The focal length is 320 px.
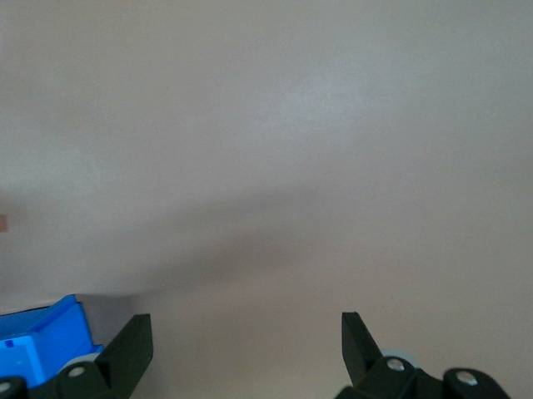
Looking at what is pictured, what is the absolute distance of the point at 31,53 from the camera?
56.2cm

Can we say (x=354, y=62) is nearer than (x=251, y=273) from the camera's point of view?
Yes

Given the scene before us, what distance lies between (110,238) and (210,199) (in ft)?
0.70

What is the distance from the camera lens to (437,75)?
21.53 inches

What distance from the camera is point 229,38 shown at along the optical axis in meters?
0.55

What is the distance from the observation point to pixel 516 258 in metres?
0.60

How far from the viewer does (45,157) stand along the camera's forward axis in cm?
59.4

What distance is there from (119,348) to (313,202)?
49.7 cm

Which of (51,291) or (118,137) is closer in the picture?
(118,137)

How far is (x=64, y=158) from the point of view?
0.59m

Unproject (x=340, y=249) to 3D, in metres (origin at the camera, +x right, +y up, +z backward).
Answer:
(0.136, -0.091, -0.607)

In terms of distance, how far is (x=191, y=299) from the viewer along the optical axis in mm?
634

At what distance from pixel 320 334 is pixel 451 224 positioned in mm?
329

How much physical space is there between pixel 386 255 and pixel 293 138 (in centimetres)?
28.1

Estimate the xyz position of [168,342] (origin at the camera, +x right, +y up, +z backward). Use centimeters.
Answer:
(-20.4, -28.8, -65.3)

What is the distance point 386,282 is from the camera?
0.61 meters
